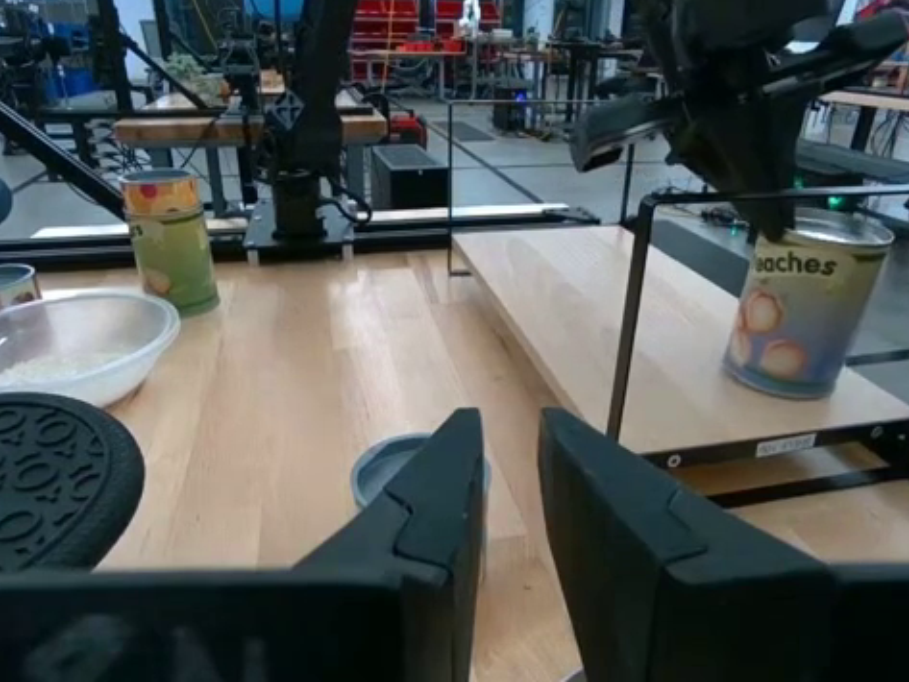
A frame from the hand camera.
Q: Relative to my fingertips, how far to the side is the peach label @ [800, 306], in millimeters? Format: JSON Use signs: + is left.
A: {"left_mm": -183}
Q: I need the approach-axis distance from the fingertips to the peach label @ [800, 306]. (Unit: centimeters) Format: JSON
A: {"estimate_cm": 23.6}
